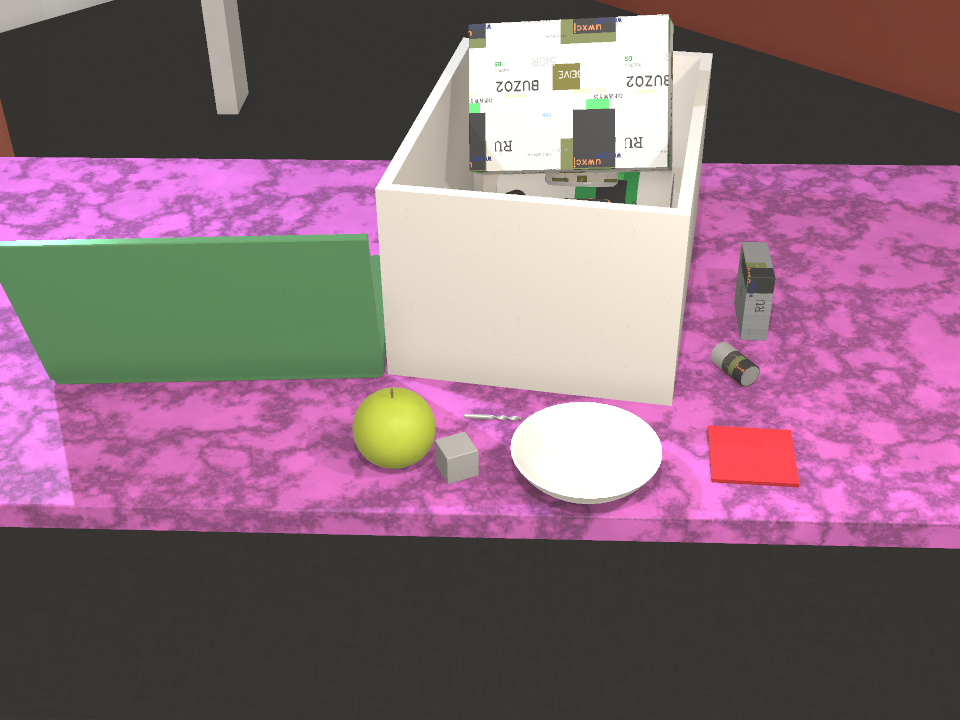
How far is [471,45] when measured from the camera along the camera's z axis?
54.26 inches

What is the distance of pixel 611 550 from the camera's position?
2244mm

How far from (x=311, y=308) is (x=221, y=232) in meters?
0.410

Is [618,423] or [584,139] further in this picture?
[584,139]

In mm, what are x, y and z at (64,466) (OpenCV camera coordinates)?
(-402, 103, 1205)

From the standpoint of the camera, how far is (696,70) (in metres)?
1.465

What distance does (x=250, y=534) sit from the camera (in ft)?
7.512

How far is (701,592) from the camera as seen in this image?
2.157 meters

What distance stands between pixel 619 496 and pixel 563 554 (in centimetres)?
114.4

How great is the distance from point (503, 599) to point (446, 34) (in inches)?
105.23

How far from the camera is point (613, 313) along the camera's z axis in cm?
122.1

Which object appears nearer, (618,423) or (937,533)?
(937,533)

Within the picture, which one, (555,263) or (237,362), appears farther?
(237,362)

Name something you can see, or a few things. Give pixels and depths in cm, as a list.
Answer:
- cube (456,457): 116.2 cm
- battery (735,364): 129.1 cm

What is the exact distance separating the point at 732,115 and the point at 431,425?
9.242ft

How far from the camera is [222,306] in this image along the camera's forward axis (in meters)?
1.211

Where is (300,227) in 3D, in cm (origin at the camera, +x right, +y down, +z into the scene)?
(-22.8, -16.9, 158.3)

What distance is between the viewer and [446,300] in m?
1.253
